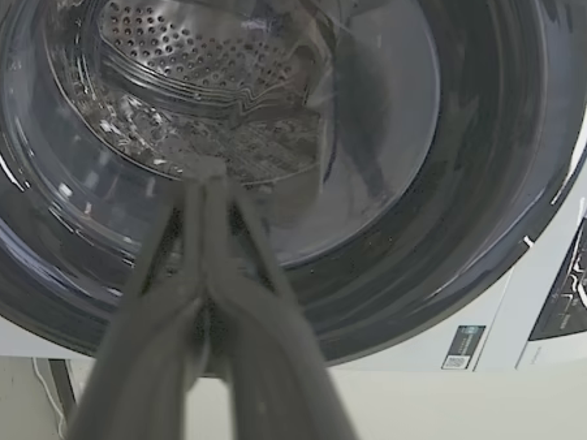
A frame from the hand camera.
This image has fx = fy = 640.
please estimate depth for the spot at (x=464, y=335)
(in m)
0.60
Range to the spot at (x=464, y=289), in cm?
51
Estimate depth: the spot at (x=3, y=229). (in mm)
449
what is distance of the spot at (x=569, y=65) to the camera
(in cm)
38
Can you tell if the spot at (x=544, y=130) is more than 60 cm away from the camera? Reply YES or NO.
NO
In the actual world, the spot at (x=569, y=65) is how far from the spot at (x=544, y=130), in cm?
5
